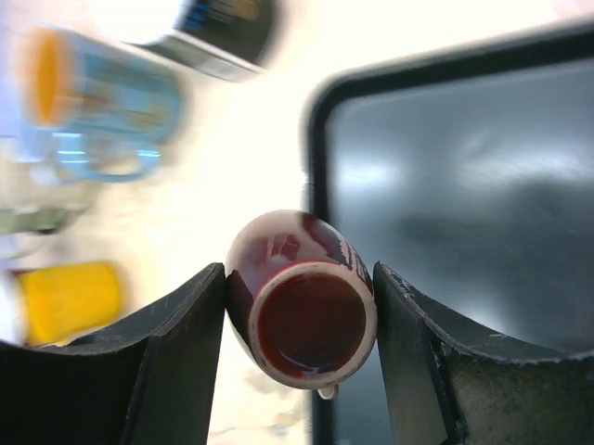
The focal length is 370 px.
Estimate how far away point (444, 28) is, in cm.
24.3
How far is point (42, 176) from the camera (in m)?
0.372
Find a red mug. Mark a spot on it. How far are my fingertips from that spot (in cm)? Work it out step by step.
Where the fingertips would meet: pixel (300, 272), depth ≈ 14.9 cm
Red mug: pixel (300, 301), depth ≈ 11.5 cm
Ahead = object depth - fingertip depth = 11.5 - 14.9 = -3.4 cm
Right of the fingertips ≈ 0.0 cm
Down from the fingertips ≈ 0.5 cm
Total distance = √(ahead² + right² + down²) = √((-3.4)² + 0.0² + 0.5²) = 3.4 cm
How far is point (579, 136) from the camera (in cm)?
21.1
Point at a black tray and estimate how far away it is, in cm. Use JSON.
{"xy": [452, 159], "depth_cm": 24.8}
